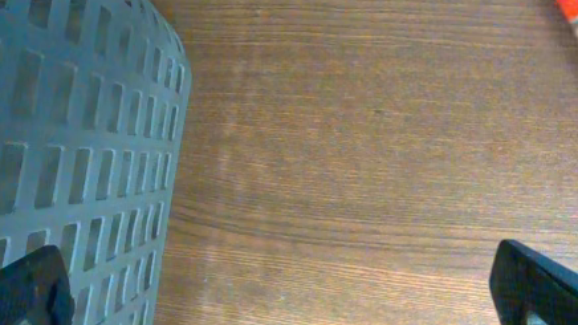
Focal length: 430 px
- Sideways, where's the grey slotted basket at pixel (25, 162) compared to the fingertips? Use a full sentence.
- Laterally, the grey slotted basket at pixel (25, 162) lies away from the gripper tips by 0.102 m left.
